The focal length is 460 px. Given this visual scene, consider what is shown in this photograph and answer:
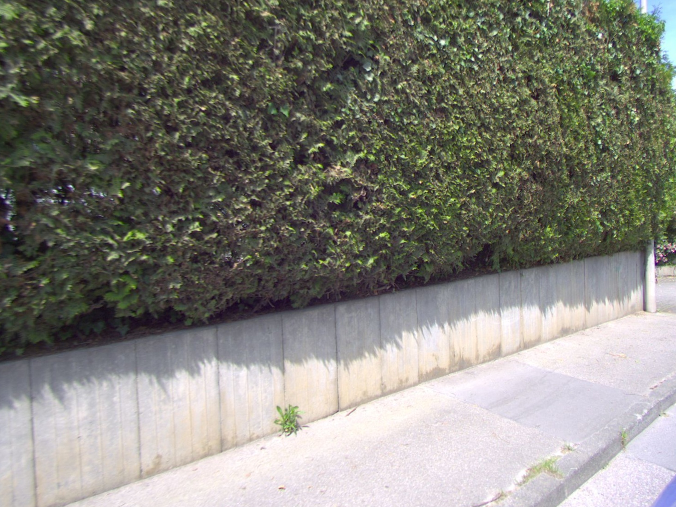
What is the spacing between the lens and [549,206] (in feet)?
17.3

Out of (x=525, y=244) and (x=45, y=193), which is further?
(x=525, y=244)

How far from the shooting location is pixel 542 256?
573 cm

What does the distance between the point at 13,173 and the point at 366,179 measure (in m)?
2.11

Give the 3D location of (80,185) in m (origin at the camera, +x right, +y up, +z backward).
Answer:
(-1.22, 0.31, -2.14)

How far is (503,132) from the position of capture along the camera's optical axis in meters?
4.42

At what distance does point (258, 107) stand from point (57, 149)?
3.50 ft

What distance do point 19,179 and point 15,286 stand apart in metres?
0.48

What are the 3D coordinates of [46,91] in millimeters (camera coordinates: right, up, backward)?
(-1278, 683, -1968)

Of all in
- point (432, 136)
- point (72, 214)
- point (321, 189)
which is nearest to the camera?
point (72, 214)

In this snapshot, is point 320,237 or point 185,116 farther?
point 320,237

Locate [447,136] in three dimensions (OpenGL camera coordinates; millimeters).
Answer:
(938, 960, -3901)

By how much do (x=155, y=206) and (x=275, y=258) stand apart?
89cm

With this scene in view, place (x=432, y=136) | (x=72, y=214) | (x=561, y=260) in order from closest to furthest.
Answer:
(x=72, y=214) < (x=432, y=136) < (x=561, y=260)

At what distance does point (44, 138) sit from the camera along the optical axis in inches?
79.0

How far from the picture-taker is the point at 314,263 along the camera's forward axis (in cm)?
314

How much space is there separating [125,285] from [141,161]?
63 cm

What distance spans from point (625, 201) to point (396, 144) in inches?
200

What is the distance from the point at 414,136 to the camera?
3.58m

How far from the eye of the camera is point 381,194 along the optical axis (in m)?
3.45

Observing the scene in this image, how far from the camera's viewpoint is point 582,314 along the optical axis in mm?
6671

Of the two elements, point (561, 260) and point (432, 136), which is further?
point (561, 260)

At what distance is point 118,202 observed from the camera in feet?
7.51
